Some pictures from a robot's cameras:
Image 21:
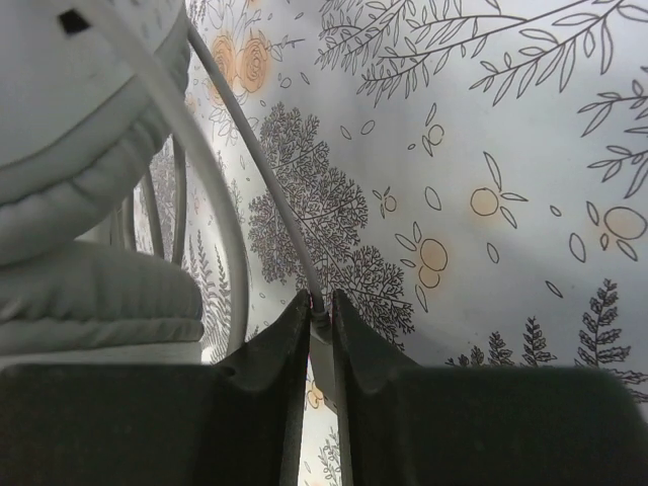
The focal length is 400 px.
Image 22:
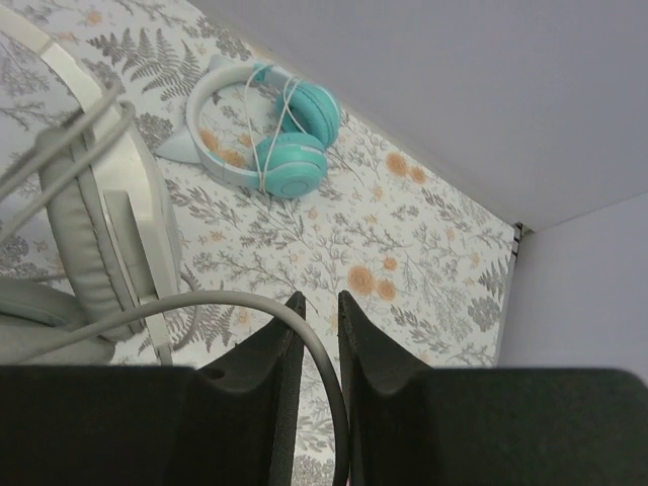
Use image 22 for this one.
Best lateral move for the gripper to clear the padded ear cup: right.
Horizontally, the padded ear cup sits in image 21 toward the left.
